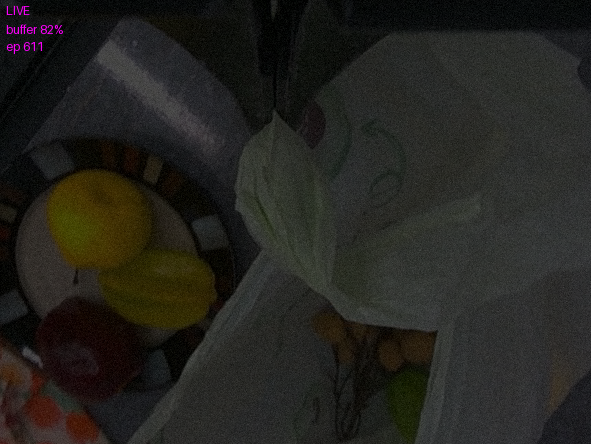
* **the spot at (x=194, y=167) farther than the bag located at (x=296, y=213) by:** 0.30 m
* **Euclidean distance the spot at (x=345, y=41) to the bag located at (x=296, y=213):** 0.05 m
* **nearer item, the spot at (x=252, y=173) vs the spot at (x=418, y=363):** the spot at (x=252, y=173)
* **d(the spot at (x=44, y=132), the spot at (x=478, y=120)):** 0.35 m
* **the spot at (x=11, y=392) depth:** 0.47 m
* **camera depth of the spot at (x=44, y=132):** 0.43 m
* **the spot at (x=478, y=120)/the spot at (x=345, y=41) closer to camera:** the spot at (x=345, y=41)
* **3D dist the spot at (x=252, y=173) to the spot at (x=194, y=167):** 0.30 m
